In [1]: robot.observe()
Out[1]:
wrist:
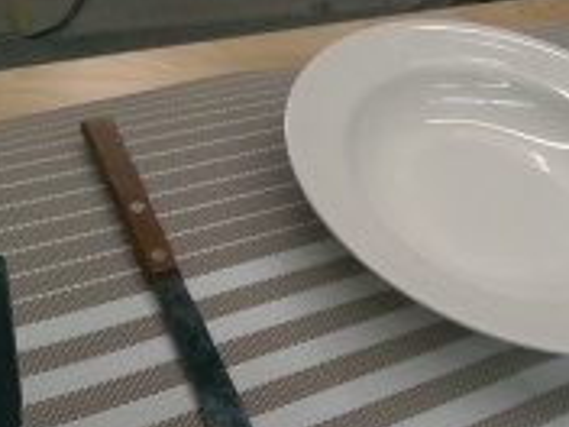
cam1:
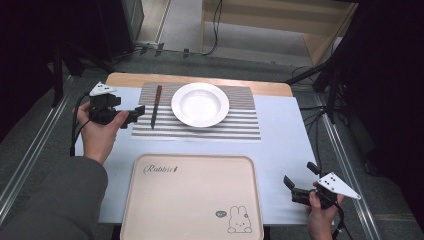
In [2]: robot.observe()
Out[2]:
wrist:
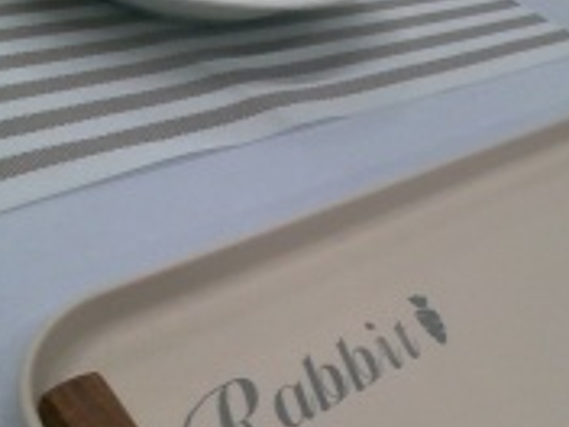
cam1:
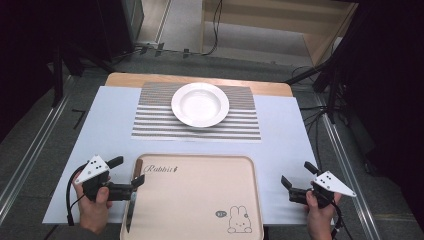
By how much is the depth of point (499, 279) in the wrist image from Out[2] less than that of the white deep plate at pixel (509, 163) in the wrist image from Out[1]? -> 12.1 cm
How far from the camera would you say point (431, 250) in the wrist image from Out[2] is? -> 25.0 cm
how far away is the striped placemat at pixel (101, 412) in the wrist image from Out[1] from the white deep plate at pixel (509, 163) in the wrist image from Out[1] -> 23.9 cm
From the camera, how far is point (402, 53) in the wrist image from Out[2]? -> 38.5 cm
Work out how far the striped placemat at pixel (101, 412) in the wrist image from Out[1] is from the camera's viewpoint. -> 24.2 cm
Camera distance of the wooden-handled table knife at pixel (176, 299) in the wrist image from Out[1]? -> 27.7 cm
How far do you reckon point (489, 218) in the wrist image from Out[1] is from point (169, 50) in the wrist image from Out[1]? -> 22.2 cm
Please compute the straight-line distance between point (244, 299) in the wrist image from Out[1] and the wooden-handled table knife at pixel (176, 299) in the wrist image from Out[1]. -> 2.9 cm
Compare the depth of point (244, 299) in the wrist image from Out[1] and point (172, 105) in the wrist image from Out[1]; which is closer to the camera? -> point (244, 299) in the wrist image from Out[1]
